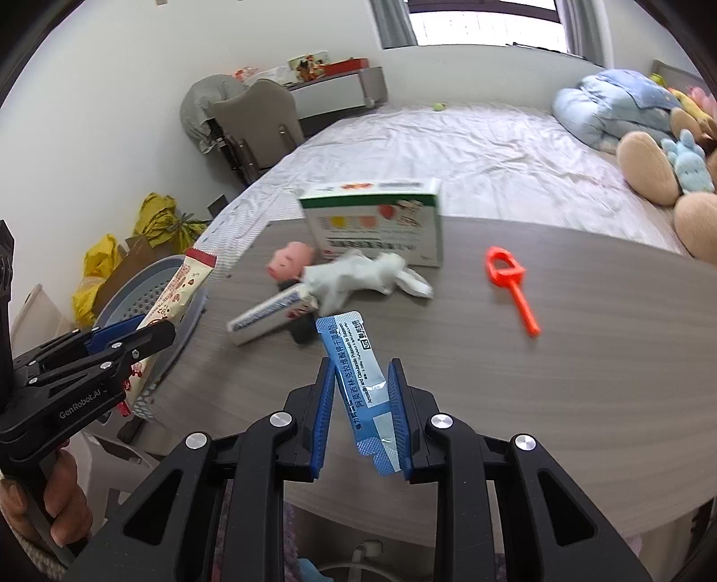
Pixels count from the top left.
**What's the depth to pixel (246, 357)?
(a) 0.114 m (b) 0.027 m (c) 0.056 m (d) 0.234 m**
d

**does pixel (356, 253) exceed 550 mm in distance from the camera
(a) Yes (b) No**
b

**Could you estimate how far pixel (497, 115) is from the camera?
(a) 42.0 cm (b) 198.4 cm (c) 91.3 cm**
c

